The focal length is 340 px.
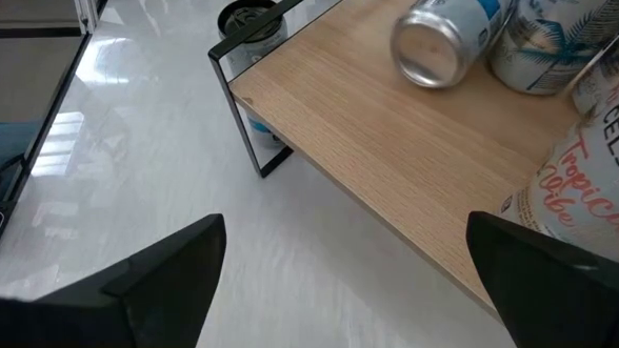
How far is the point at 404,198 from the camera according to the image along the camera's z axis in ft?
0.687

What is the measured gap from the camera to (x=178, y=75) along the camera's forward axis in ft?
1.553

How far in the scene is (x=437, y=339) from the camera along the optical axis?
0.308 meters

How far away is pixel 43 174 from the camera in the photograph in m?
0.408

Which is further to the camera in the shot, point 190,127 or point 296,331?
point 190,127

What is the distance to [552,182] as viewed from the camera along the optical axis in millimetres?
141

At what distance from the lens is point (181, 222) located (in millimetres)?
372

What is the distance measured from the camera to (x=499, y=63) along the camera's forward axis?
23.7cm

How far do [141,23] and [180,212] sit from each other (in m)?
0.337

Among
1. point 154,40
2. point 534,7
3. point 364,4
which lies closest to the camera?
point 534,7

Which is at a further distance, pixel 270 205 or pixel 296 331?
pixel 270 205

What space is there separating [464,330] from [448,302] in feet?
0.089

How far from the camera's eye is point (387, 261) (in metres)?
0.343

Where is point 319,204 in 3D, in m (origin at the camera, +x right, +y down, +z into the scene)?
(0.011, 0.034, 0.374)

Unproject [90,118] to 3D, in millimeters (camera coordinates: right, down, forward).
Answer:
(-288, -73, 446)

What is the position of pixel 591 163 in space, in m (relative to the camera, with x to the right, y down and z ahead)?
(0.101, -0.004, 0.119)

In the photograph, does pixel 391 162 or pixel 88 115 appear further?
pixel 88 115

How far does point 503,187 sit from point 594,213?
0.088 metres

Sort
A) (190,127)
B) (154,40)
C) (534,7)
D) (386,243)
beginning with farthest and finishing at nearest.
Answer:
(154,40) → (190,127) → (386,243) → (534,7)

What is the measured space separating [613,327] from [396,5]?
0.288 metres

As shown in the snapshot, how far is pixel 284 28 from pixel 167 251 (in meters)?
0.240

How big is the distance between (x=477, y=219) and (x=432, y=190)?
0.113 meters

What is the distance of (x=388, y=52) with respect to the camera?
26.6 cm
